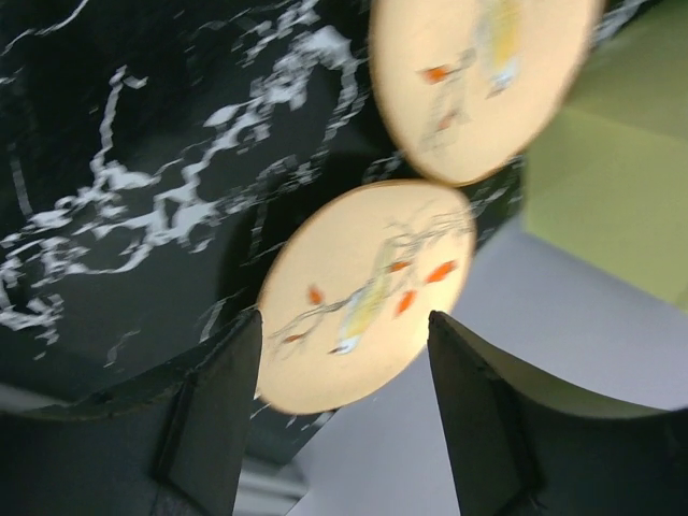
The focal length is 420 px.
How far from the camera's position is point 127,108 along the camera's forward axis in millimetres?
179

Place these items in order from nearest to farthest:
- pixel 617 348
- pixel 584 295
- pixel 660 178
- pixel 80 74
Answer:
pixel 80 74 → pixel 660 178 → pixel 617 348 → pixel 584 295

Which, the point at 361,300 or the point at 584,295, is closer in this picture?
the point at 361,300

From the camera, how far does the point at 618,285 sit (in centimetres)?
41.2

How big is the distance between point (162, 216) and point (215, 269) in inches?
1.84

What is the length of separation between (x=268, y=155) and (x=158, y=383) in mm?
168

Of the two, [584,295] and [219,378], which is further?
[584,295]

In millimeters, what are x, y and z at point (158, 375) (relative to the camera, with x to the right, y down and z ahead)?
(-40, 24, 89)

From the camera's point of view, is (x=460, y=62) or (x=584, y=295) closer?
(x=460, y=62)

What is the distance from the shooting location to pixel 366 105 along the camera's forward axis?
25.2 centimetres

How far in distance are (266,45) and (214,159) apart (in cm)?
6.0

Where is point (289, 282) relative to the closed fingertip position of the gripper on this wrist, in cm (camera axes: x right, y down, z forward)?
(-3.5, -0.7, 11.6)

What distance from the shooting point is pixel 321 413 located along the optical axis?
42.1 cm

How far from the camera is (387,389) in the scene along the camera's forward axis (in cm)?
45.5

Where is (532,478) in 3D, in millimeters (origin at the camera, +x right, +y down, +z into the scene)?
(28, 33, 64)

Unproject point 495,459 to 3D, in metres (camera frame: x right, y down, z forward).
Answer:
(0.028, 0.038, 0.080)

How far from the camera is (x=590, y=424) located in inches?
1.90

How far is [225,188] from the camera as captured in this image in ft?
0.737

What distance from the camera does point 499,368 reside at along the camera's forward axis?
91 millimetres

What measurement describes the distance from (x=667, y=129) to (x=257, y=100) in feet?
0.876

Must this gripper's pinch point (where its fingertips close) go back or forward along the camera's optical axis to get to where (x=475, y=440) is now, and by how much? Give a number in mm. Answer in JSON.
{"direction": "back", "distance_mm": 57}

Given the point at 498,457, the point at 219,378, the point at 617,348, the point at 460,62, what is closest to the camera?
the point at 498,457

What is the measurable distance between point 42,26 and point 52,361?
0.157 m

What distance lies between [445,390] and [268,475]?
0.342 meters

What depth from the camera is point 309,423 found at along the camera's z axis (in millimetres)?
407

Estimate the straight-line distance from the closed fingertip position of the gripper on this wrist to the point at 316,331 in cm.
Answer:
16.5

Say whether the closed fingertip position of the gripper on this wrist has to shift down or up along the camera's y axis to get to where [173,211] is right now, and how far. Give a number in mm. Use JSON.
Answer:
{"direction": "up", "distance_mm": 46}
